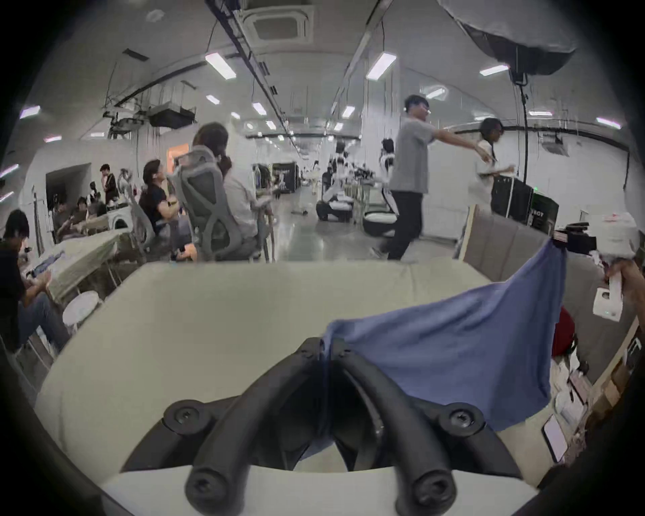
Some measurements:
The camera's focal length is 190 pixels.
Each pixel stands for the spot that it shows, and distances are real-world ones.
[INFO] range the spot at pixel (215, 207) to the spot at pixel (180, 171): 29 cm.
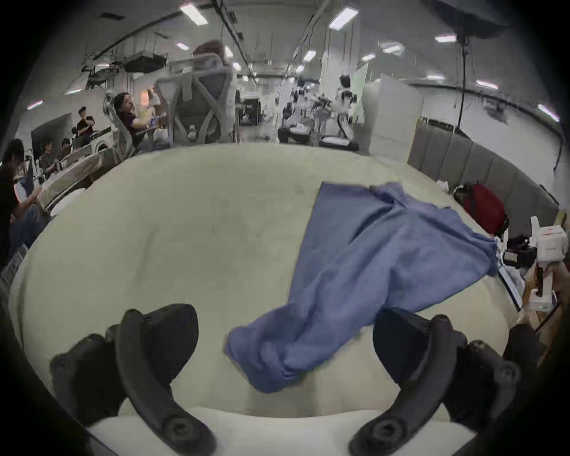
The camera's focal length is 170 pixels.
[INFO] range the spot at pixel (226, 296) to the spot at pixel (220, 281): 2 cm.
